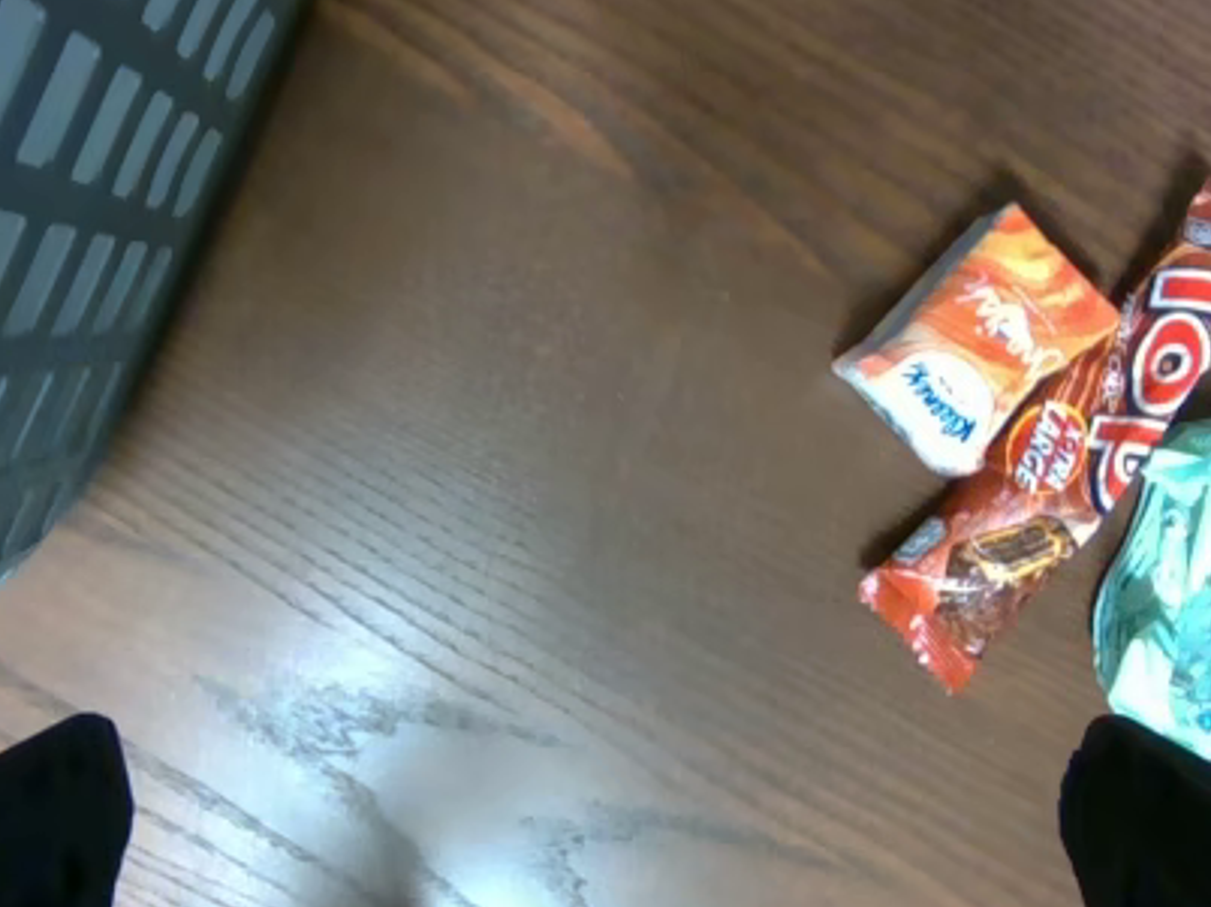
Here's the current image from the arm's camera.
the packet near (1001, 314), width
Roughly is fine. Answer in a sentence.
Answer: A gripper closing on the packet near (1001, 314) needs an opening of about 5 centimetres.
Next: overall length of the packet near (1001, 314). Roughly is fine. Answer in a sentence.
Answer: End to end, the packet near (1001, 314) spans about 7 centimetres.
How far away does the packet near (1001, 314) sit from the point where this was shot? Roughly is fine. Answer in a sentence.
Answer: From the lens, the packet near (1001, 314) is about 30 centimetres away.
